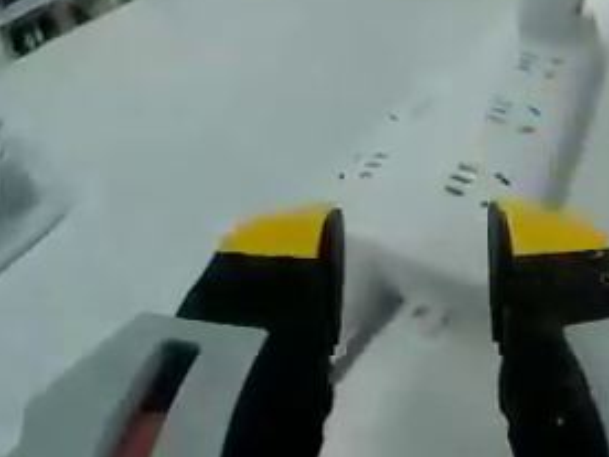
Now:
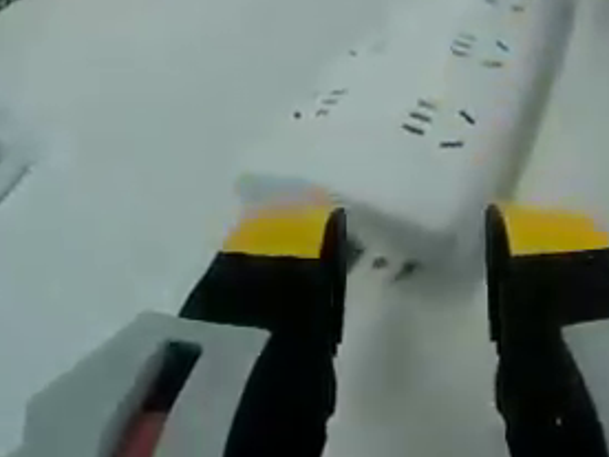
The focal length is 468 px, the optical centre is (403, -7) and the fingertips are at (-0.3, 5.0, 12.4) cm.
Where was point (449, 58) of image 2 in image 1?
[485, 124]
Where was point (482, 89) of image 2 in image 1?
[516, 153]
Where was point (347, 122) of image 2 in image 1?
[389, 183]
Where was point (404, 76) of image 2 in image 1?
[443, 140]
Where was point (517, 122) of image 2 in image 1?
[549, 182]
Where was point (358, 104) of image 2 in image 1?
[399, 167]
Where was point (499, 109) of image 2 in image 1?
[533, 172]
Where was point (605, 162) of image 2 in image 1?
out of view
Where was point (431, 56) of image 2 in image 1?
[467, 121]
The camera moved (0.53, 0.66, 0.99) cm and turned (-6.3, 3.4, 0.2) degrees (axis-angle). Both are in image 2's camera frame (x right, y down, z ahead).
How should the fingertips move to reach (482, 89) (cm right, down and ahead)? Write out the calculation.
Same point in image 1: (516, 153)
Lens distortion: too large to triangulate
Estimated depth ≈ 16.2 cm
Right of the camera = (x - centre x) · depth / focal length = (482 - 403) · 16.2 / 468 = 2.7 cm
Down from the camera = (y - centre y) · depth / focal length = (89 - (-7)) · 16.2 / 468 = 3.3 cm
Offset = (right, down, depth) - fingertips = (2.7, 3.3, 16.2) - (-0.3, 5.0, 12.4) = (3.0, -1.7, 3.8) cm
Between the fingers? no
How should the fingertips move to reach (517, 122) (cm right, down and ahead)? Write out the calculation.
Same point in image 1: (549, 182)
Lens distortion: too large to triangulate
Estimated depth ≈ 15.7 cm
Right of the camera ≈ 4.0 cm
Down from the camera ≈ 4.5 cm
Offset = (right, down, depth) - fingertips = (4.0, 4.5, 15.7) - (-0.3, 5.0, 12.4) = (4.3, -0.5, 3.3) cm
Between the fingers? no
